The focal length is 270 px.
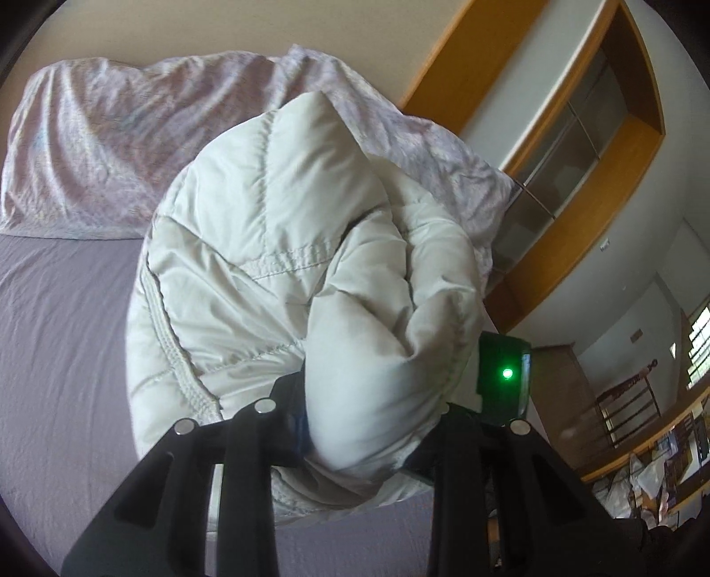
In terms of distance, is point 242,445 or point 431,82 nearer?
point 242,445

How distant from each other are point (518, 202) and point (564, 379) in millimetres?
2462

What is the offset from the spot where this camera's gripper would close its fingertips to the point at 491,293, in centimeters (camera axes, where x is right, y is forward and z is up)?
(87.8, 146.4, 2.1)

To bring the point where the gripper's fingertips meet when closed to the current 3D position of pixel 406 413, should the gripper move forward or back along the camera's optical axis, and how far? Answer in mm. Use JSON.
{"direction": "back", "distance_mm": 62}

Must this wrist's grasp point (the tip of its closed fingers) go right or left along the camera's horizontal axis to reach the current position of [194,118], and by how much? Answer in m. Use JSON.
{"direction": "left", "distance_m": 0.233}

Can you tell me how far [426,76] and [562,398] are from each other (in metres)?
2.998

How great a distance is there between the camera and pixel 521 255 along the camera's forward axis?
4.620 ft

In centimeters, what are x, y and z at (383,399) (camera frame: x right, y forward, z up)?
(0.8, 6.7, -2.8)

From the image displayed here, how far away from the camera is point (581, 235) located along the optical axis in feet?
3.575

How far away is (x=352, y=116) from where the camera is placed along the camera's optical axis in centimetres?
38.6

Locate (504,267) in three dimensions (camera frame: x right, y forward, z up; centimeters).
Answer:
(89.2, 144.3, 13.9)

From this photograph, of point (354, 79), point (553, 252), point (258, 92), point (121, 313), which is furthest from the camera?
point (553, 252)

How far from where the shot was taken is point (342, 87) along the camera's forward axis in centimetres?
36.8

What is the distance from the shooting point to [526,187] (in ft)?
3.399

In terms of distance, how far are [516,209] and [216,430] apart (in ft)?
4.617

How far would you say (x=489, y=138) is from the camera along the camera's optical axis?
56.0 centimetres

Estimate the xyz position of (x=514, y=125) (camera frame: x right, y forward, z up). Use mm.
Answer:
(426, 535, 439)

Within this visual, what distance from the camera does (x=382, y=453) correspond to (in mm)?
69

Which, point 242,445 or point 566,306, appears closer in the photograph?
point 242,445

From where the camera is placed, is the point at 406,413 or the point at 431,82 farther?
the point at 431,82

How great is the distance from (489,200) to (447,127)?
0.649ft

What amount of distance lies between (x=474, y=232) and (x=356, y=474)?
23.81 inches

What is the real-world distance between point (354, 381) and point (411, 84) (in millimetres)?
597

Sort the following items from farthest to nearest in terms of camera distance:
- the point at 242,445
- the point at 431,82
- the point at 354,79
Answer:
the point at 431,82
the point at 354,79
the point at 242,445

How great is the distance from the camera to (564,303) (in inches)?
58.95

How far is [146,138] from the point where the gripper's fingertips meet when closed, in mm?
418

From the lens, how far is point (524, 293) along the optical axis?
1.379 meters
